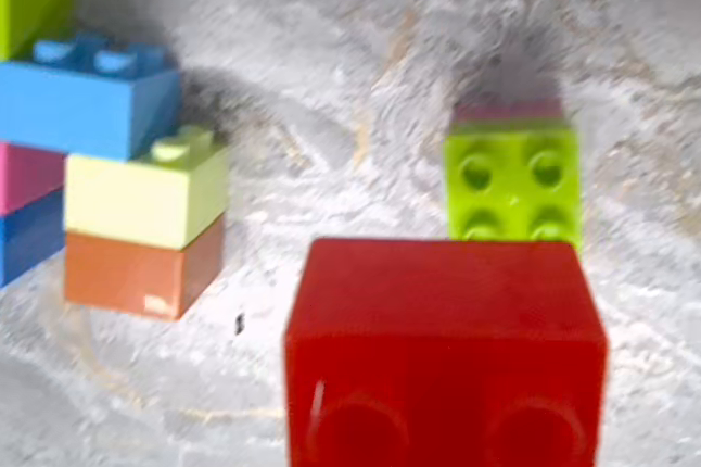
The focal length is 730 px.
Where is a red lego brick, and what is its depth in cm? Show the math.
Position in the image: (443, 340)
Edges: (289, 427), (598, 430)
Size in the image = sqrt((598 - 289)^2 + (430 - 427)^2) = 309 px
Physical size: about 3.1 cm
Depth = focal length * physical size / size in the image = 730 * 3.1 / 309 = 7.3 cm
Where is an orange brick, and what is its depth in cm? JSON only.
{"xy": [124, 277], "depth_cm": 18.9}
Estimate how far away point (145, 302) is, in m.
0.190
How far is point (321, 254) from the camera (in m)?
0.084
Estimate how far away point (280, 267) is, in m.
0.218
